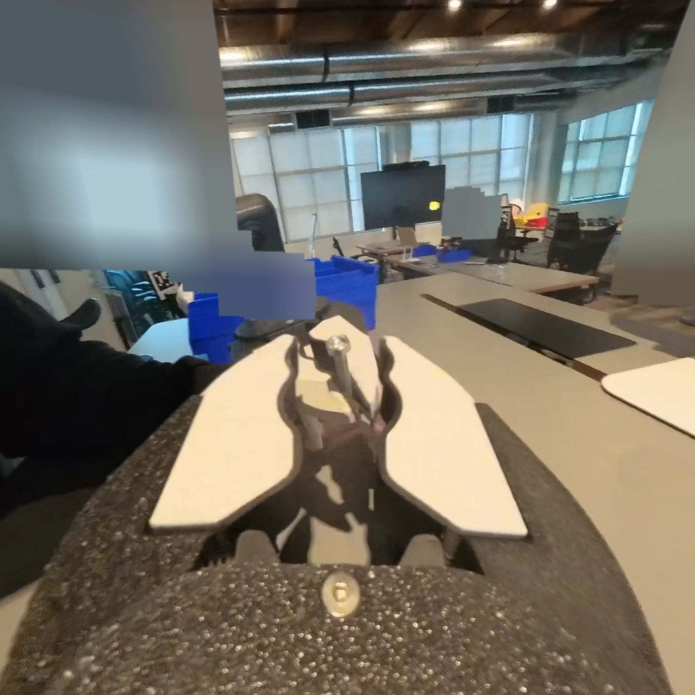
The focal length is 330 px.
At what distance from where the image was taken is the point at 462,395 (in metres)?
0.094

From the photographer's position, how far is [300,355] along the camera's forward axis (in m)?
0.190

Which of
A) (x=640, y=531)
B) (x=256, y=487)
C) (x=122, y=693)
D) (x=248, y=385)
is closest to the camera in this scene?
(x=122, y=693)

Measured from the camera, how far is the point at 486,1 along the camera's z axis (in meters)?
3.636

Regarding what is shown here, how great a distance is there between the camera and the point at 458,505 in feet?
0.210

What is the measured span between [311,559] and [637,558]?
0.590 feet

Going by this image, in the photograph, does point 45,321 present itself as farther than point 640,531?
Yes

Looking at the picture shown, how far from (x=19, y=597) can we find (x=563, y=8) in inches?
237.05

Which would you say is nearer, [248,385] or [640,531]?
[248,385]

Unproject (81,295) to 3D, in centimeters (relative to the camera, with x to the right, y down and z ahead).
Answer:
(-259.1, -48.6, 317.9)

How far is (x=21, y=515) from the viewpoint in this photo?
0.249 m

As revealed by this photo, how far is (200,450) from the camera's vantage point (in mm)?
73

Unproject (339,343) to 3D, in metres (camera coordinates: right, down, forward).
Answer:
(-0.004, -0.001, 0.143)

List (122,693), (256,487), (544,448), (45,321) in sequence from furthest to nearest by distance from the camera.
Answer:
(45,321), (544,448), (256,487), (122,693)

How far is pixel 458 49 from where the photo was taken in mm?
4133

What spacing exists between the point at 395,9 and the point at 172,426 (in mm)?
5027

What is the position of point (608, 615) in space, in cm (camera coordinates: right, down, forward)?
(3.9, 4.1, 4.9)

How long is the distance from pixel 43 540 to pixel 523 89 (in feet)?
22.580

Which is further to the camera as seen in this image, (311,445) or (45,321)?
(45,321)

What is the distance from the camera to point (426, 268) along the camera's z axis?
11.133 ft

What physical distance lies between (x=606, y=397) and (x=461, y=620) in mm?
353

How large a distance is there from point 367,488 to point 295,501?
5.4cm

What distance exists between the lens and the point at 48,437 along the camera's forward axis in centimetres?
29.7
